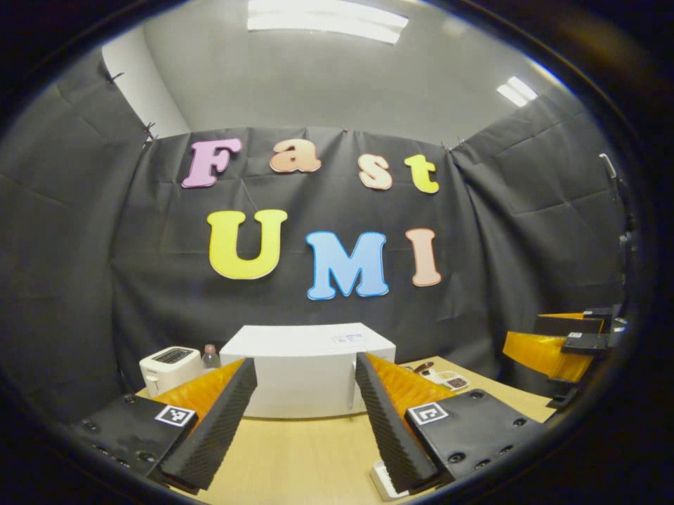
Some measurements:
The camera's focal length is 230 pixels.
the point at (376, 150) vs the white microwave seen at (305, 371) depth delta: 708 mm
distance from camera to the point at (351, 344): 533 mm
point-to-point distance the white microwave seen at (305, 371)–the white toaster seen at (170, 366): 401 mm
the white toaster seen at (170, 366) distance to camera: 429 mm
